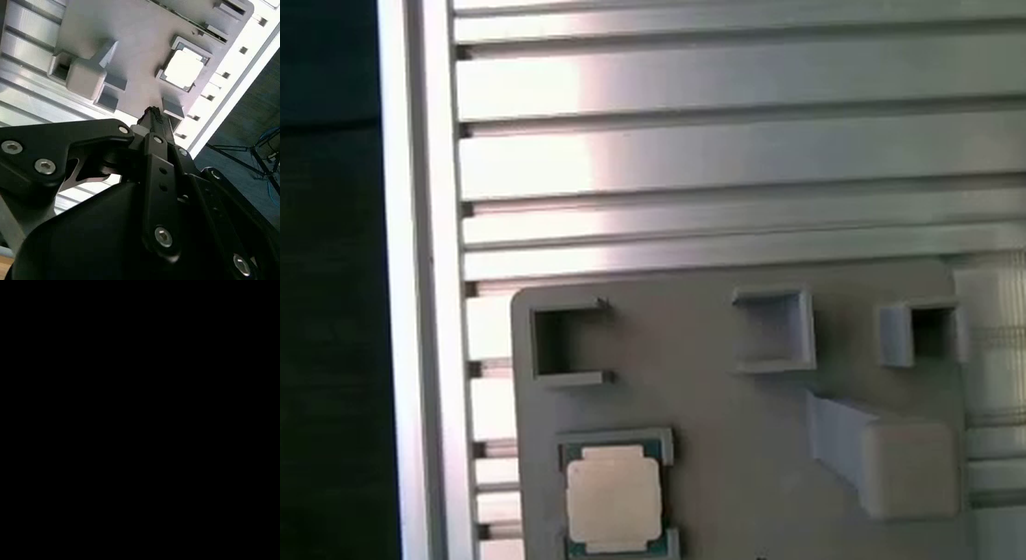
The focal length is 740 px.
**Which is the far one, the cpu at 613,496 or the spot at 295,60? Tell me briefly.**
Looks like the spot at 295,60.

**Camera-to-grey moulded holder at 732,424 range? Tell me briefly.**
Around 35.1 cm.

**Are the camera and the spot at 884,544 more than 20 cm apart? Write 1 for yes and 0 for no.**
1

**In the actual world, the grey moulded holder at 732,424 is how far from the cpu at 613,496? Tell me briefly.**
Around 6.7 cm, point to point.

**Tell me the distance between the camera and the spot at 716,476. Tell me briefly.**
Maybe 35.0 cm.

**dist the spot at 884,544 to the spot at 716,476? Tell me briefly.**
Somewhere around 8.9 cm.

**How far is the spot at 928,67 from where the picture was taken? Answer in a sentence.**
It's about 36.8 cm away.

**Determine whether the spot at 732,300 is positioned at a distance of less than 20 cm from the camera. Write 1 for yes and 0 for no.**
0

